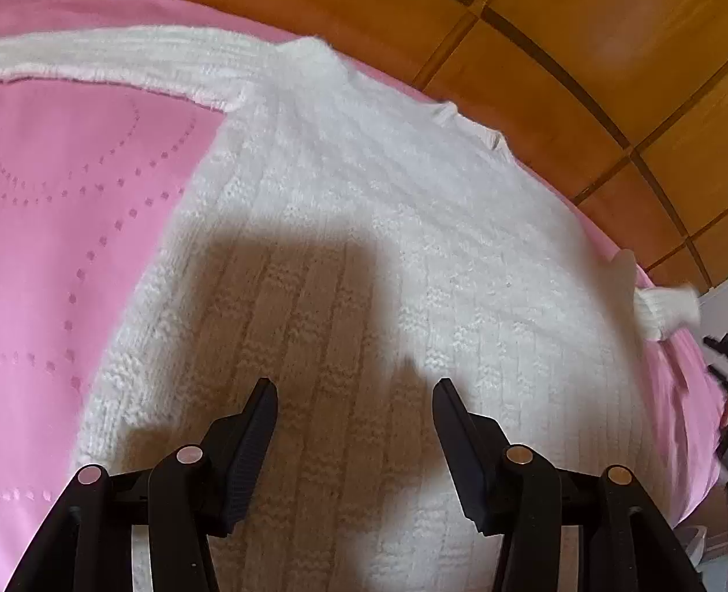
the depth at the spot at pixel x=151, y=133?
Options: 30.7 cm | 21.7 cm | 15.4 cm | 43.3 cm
15.4 cm
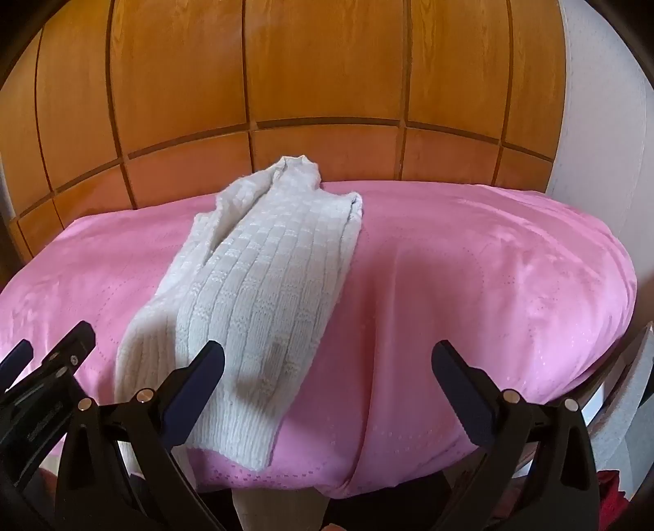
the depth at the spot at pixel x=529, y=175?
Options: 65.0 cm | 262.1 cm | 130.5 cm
65.0 cm
